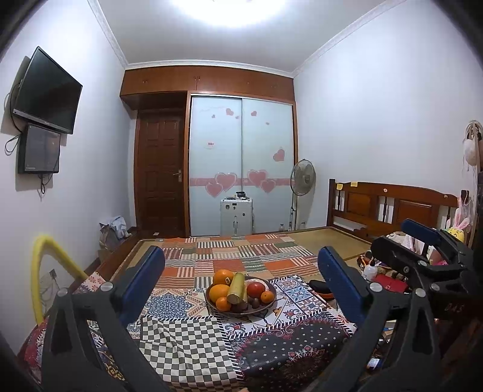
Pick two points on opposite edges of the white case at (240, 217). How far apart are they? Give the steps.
Actual span ≈ 35.9 cm
Endpoints: (220, 217), (252, 217)
Span in pixels = 252 − 220 = 32 px
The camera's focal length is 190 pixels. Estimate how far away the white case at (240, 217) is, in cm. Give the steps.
Distance from the camera = focal length × actual span / span in pixels = 190 × 35.9 / 32 = 213.2 cm
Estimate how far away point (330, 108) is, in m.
1.780
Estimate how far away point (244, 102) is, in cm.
237.5
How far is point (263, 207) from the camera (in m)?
2.550
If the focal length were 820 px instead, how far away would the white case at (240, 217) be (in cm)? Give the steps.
Distance from the camera = focal length × actual span / span in pixels = 820 × 35.9 / 32 = 919.9 cm
